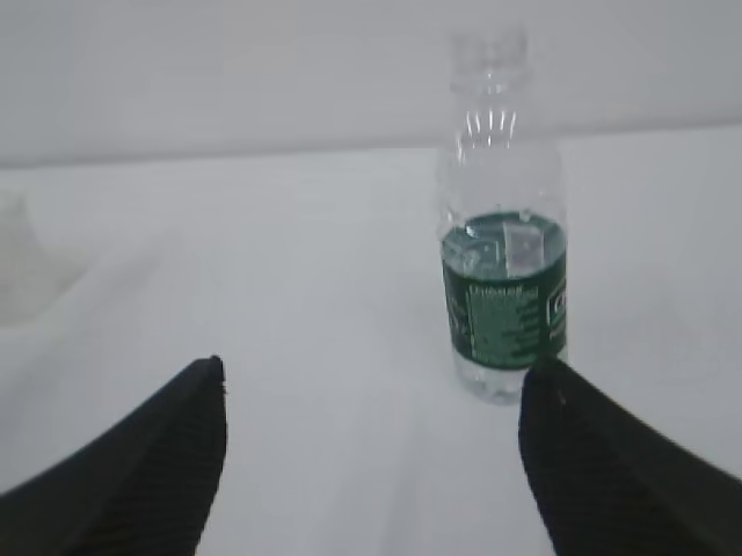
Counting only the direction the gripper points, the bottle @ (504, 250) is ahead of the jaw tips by 0.134 m.
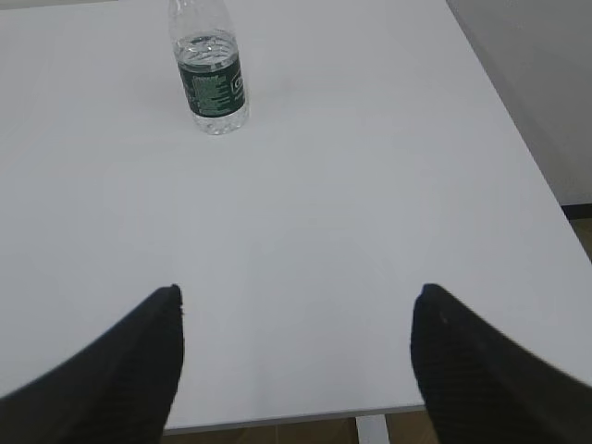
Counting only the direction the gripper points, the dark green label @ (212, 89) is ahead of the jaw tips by 0.347 m.
